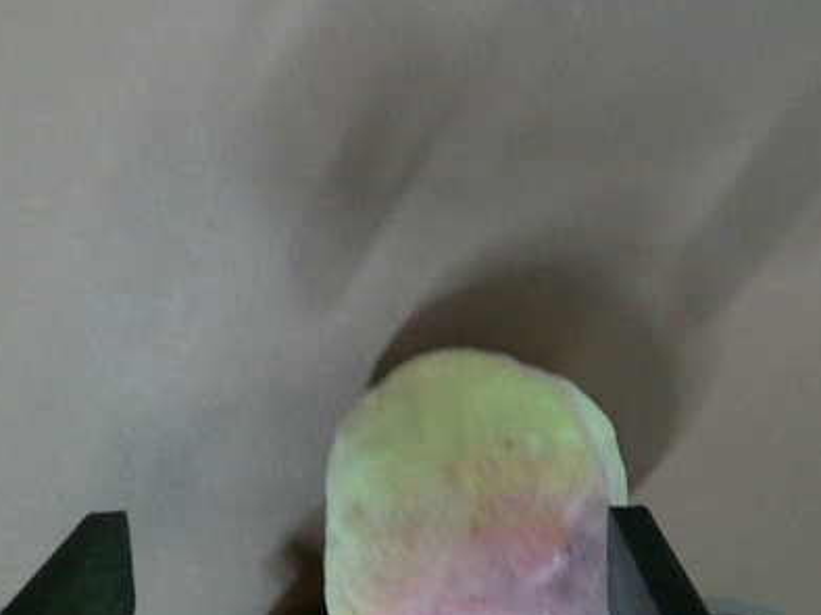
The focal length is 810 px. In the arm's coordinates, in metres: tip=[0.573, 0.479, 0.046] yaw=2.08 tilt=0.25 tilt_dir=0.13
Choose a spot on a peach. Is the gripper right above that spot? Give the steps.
Peach: at (476, 478)
Where the gripper would land: (370, 524)
Error right in the picture ≈ 0.021 m
Error up in the picture ≈ 0.011 m
Picture right, in the arm's axes = (cos(yaw), sin(yaw)) = (cos(2.08), sin(2.08)) = (-0.487, 0.873)
Picture up, in the arm's axes = (-sin(yaw), cos(yaw)) = (-0.873, -0.487)
Move = error right × picture right + error up × picture up = 0.021 × (-0.487, 0.873) + 0.011 × (-0.873, -0.487) = (-0.020, 0.013) m
New position = tip + move = (0.573, 0.479) + (-0.020, 0.013) = (0.553, 0.492) m
Distance to move = √((-0.020)² + 0.013²) = 0.024 m
Lined up (within 0.02 m)? 0.024 ≥ 0.02, so no
